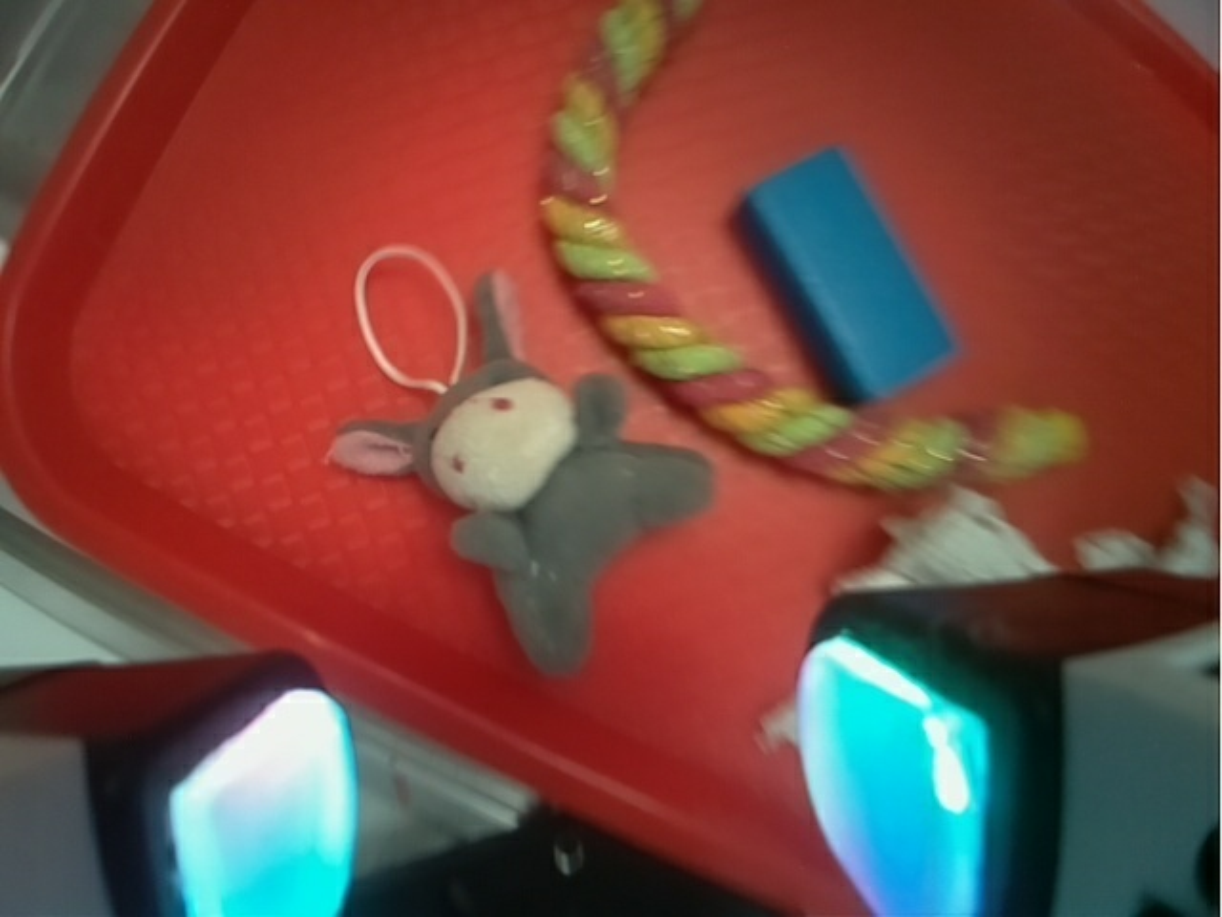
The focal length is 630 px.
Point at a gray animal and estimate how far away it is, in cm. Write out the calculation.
Pixel: (545, 478)
Edge pixels: (458, 551), (615, 382)
Size in the image = √((615 − 458)² + (551 − 382)²) = 231 px
True size ≈ 4.8 cm
Depth = focal length × true size / size in the image = 630 × 4.8 / 231 = 13.1 cm
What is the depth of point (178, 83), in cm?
15.6
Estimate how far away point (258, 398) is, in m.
0.16
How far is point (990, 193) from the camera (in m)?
0.17
